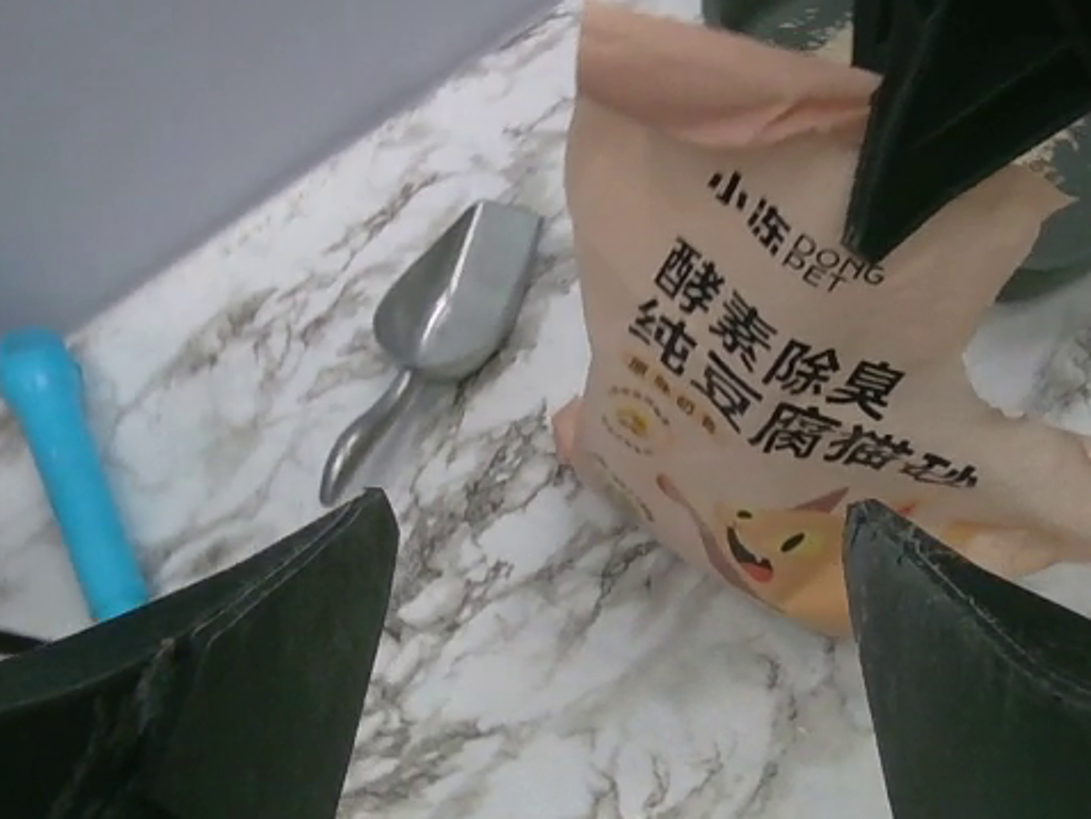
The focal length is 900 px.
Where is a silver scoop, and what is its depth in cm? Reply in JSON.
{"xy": [447, 316], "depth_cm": 56.5}
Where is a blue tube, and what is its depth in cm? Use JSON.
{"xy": [35, 369], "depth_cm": 56.6}
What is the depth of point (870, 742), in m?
0.454
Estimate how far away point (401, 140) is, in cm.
69.2
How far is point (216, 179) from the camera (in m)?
0.644
